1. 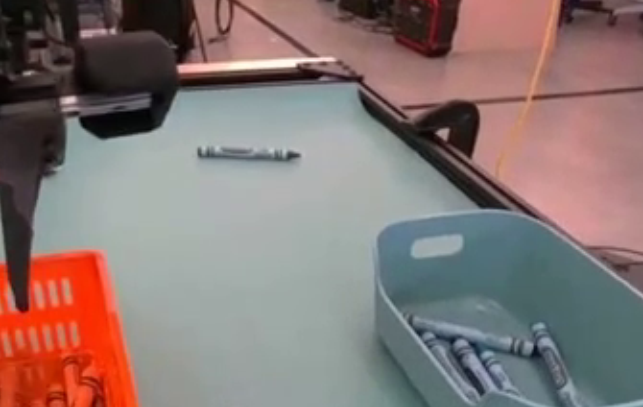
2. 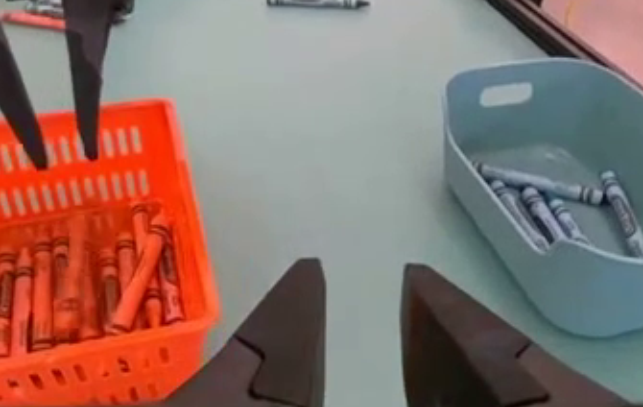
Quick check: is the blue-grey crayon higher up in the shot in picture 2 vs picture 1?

yes

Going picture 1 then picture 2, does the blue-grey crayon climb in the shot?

yes

